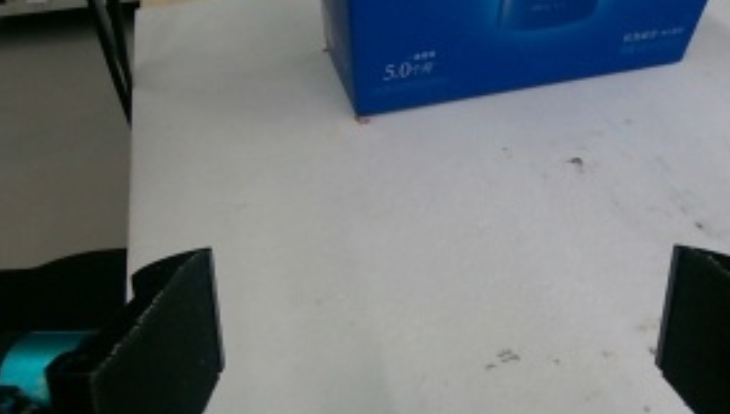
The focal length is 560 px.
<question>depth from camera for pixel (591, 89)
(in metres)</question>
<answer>0.386 metres</answer>
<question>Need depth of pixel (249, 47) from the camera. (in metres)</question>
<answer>0.442 metres</answer>
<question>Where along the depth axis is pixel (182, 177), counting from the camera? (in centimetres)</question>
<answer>33.7 centimetres</answer>
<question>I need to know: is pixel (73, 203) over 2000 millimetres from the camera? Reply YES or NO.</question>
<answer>NO</answer>
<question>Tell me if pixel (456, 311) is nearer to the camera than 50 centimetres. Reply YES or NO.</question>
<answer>YES</answer>
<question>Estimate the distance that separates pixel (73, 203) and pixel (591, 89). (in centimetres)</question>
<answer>129.3 centimetres</answer>
